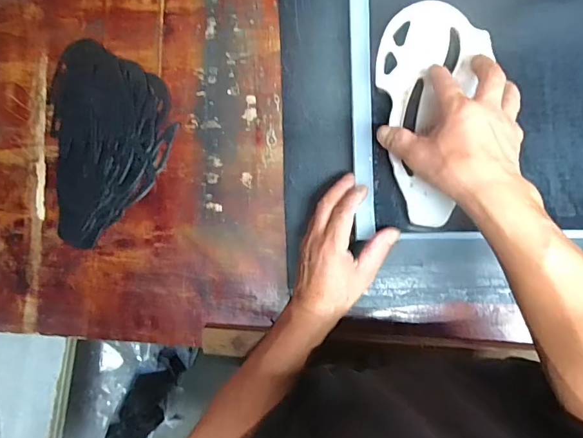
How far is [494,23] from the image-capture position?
19.42 inches

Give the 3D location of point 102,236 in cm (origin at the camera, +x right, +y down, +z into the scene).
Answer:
(-25.6, 2.3, 54.4)

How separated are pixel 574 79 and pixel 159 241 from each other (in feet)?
1.696

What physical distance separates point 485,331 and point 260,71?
415 millimetres

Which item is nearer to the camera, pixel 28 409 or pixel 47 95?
pixel 47 95

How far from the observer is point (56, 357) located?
2.229 ft

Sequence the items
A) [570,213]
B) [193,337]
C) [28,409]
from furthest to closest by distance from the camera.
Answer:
[28,409]
[193,337]
[570,213]

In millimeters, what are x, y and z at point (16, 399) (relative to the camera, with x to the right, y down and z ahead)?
(-491, 321, 711)

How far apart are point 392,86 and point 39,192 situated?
48.1cm

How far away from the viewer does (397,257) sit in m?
0.504

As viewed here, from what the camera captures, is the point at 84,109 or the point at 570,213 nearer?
the point at 570,213

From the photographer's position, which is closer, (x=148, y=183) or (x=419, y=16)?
(x=419, y=16)

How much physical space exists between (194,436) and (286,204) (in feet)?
0.902

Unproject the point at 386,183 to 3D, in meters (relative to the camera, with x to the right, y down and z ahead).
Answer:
(0.106, -0.040, 0.480)

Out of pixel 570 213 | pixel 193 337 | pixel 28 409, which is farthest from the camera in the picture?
pixel 28 409

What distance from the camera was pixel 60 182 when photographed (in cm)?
54.1

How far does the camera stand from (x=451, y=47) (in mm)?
466

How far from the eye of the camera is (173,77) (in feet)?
1.775

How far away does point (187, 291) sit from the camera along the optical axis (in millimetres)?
535

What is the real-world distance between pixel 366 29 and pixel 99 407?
102.0 cm

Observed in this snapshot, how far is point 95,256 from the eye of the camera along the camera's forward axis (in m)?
0.547

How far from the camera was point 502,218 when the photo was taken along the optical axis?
0.339 metres

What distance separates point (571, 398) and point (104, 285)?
510mm
